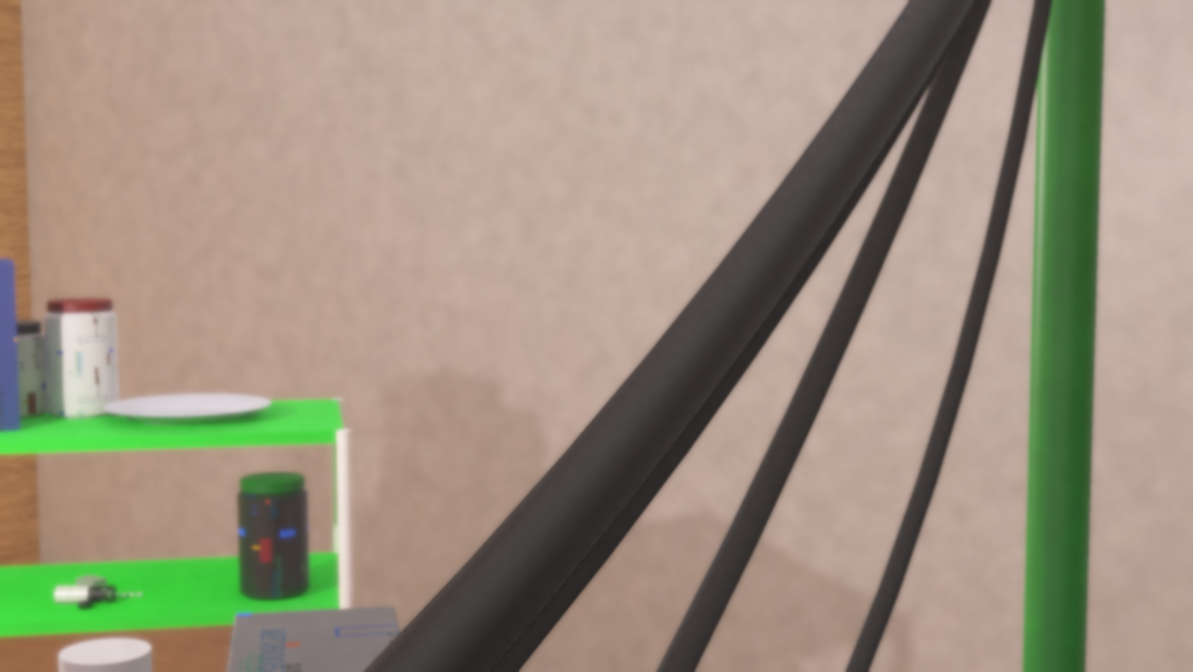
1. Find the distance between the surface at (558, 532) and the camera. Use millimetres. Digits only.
211
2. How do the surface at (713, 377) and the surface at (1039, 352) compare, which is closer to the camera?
surface at (713, 377)
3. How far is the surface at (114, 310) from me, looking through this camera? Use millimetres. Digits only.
4479
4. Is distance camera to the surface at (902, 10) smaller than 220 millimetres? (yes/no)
no
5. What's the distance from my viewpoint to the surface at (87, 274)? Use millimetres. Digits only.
4535
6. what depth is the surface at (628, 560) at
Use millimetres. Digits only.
3540
